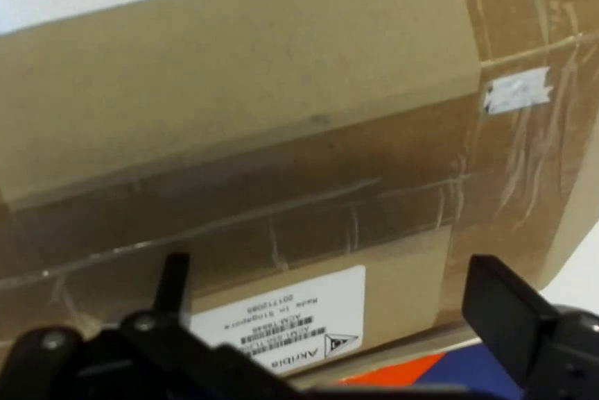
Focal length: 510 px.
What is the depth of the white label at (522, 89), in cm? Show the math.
Physical size ≈ 1.8 cm
Edge pixels: (486, 98), (545, 84)
Apparent size = √((545 − 486)² + (98 − 84)²) = 61 px
Distance = focal length × physical size / apparent size = 510 × 1.8 / 61 = 15.0 cm
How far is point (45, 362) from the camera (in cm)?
9.9
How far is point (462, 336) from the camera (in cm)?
20.8
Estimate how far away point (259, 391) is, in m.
0.09
